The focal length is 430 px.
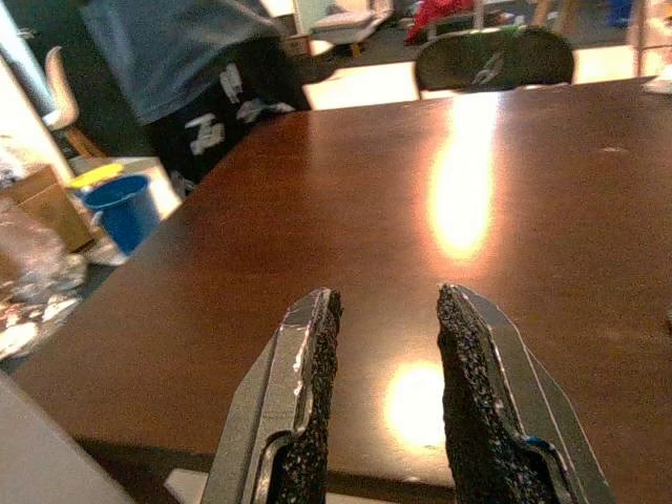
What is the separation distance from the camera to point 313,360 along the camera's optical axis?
0.266 feet

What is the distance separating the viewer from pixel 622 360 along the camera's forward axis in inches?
10.57

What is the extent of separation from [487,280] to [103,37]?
71.7cm

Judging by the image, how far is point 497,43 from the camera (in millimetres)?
984

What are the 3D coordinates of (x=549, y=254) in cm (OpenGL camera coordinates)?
(17.7, -0.2, -36.3)

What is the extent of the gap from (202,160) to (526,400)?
0.77 metres

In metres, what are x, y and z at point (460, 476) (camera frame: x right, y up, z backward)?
(0.022, -0.042, -0.080)

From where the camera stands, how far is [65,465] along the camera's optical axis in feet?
0.86

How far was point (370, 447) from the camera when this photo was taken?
9.82 inches

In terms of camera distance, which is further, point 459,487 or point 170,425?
point 170,425

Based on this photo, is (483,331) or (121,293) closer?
(483,331)

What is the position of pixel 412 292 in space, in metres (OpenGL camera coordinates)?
(0.058, -0.034, -0.356)

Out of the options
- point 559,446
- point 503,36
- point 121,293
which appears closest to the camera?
point 559,446

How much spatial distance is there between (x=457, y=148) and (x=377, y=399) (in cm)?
39.7

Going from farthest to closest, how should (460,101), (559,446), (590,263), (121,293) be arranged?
(460,101) > (121,293) > (590,263) > (559,446)

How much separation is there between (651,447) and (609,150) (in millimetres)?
374

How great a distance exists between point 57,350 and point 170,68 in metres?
0.48

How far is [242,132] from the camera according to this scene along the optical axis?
0.80 m

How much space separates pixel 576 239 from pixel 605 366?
0.14m

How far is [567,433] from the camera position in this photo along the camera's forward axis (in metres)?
0.07

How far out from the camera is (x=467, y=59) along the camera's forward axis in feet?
3.43

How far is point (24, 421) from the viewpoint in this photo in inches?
9.43

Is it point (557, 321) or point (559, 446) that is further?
point (557, 321)
